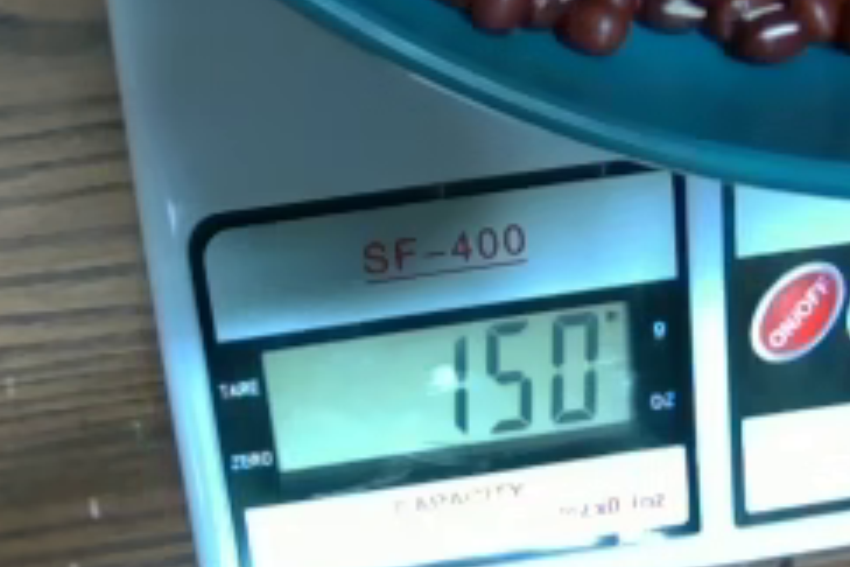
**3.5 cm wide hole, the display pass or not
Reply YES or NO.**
YES

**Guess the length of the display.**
about 5.1 cm

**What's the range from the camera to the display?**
about 16.2 cm

